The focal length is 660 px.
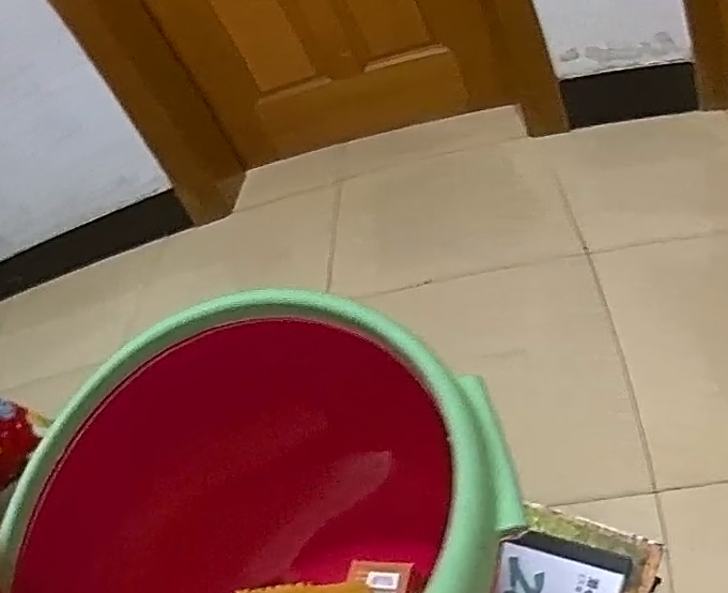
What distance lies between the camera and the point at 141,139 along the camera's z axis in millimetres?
1579

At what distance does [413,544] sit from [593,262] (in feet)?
2.705

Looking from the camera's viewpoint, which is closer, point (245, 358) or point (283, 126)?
point (245, 358)

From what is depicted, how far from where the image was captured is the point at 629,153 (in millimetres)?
1336

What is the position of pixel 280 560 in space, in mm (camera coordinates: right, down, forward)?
(-55, 183, 435)

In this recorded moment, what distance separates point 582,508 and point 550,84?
3.265 ft

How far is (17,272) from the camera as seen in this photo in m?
1.810

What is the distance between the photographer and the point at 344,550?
0.434 metres

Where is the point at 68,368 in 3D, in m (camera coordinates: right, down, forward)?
(-0.675, 0.152, 1.413)

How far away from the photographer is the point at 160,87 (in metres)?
1.546

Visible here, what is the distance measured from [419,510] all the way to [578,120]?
129.3 cm

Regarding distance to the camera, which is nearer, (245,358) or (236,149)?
(245,358)

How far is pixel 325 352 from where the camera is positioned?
0.324m

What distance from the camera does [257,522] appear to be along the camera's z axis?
40.6 centimetres

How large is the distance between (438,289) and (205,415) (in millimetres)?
860

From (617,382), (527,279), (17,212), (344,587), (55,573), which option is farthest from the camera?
(17,212)

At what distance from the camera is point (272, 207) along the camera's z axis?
1.643 meters

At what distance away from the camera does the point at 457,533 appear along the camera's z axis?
0.658 ft

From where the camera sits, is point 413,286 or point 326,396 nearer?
point 326,396

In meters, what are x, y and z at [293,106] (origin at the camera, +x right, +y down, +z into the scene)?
(-0.162, -0.512, 1.728)

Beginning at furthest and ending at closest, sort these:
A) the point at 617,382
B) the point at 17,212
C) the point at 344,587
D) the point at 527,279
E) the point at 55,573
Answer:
1. the point at 17,212
2. the point at 527,279
3. the point at 617,382
4. the point at 344,587
5. the point at 55,573

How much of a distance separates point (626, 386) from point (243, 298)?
2.362ft

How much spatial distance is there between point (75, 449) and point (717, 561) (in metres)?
0.691
